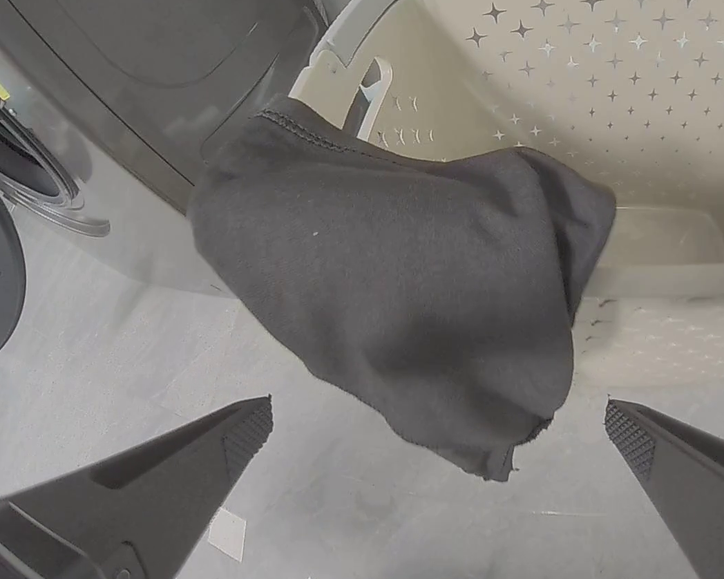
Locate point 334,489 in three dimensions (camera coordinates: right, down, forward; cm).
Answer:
(-4.1, 25.6, 44.6)

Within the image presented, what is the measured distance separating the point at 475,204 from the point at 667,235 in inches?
17.17

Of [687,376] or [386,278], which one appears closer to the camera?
[386,278]

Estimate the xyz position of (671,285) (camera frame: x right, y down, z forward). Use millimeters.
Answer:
(102, 3, 93)

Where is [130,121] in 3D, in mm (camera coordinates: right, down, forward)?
(-205, -133, 266)

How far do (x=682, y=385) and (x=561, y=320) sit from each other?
0.361m

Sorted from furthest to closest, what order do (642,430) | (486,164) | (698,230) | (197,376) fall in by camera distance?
(197,376) → (698,230) → (486,164) → (642,430)

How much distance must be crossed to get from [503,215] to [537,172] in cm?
2.2

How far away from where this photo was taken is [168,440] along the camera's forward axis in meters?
0.078

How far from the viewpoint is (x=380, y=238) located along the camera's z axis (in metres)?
0.102

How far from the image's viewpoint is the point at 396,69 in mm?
245

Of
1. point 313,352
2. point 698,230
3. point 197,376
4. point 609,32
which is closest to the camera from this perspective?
point 313,352

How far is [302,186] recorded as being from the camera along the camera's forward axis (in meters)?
0.119

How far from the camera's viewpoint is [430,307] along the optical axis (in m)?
0.102

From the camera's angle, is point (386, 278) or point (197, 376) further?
point (197, 376)

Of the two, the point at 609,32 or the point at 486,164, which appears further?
the point at 609,32

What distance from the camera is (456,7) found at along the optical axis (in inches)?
8.93

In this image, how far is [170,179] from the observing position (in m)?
0.313

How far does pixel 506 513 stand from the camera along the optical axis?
0.345 metres

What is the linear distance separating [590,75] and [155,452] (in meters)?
0.374

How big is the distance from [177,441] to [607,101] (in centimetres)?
38.9

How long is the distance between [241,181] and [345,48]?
0.138m

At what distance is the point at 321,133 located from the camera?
0.514ft
